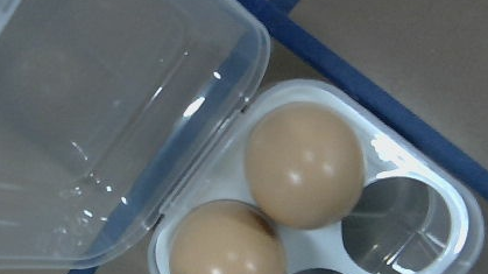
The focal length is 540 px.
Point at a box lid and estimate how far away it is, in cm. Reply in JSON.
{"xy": [92, 62], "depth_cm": 22.5}
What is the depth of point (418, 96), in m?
0.223
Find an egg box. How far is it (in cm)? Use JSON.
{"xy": [79, 109], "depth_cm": 22.8}
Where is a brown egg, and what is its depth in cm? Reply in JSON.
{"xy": [226, 251], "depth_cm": 17.8}
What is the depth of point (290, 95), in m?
0.190
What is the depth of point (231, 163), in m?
0.196
